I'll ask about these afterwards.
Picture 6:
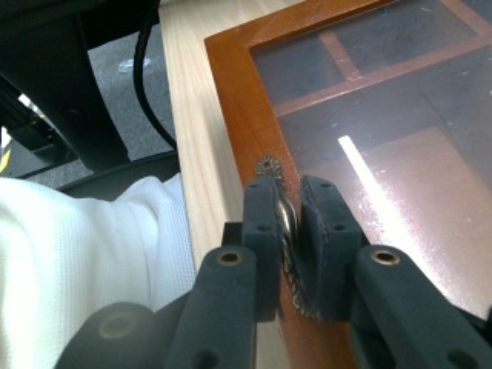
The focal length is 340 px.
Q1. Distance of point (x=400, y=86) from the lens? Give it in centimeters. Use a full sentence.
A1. Point (x=400, y=86) is at a depth of 17.5 cm.

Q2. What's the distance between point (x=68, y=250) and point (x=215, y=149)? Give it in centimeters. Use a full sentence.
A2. Point (x=68, y=250) and point (x=215, y=149) sit about 12.3 cm from each other.

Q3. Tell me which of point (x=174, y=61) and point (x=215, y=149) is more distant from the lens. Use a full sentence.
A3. Between point (x=174, y=61) and point (x=215, y=149), the more distant from the lens is point (x=174, y=61).

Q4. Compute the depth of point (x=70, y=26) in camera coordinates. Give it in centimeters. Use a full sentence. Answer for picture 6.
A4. The depth of point (x=70, y=26) is 32.0 cm.

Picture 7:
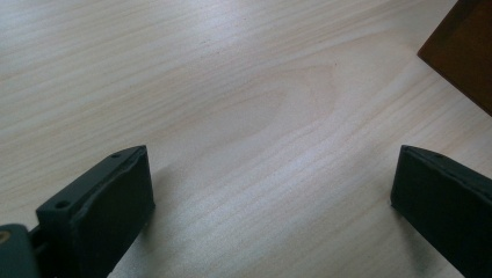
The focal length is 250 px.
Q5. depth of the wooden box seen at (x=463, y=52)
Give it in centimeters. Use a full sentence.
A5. Relative to the camera, the wooden box seen at (x=463, y=52) sits at a depth of 11.4 cm.

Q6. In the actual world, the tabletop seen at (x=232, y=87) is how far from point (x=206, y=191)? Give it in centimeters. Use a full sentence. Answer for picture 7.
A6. The distance separating the tabletop seen at (x=232, y=87) and point (x=206, y=191) is roughly 5.4 cm.

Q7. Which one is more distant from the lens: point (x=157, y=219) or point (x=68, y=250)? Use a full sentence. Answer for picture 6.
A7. Measured from the camera, the farther of point (x=157, y=219) and point (x=68, y=250) is point (x=157, y=219).

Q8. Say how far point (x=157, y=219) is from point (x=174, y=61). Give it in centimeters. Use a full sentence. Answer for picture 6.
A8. As the crow flies, point (x=157, y=219) to point (x=174, y=61) is 14.2 cm.

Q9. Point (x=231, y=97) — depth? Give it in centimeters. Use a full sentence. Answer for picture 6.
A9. From the lens, point (x=231, y=97) is about 17.4 cm away.

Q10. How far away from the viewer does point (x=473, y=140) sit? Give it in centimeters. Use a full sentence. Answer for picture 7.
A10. Measured from the camera, point (x=473, y=140) is 11.1 cm away.

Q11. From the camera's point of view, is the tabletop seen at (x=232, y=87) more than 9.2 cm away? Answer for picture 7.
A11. Yes

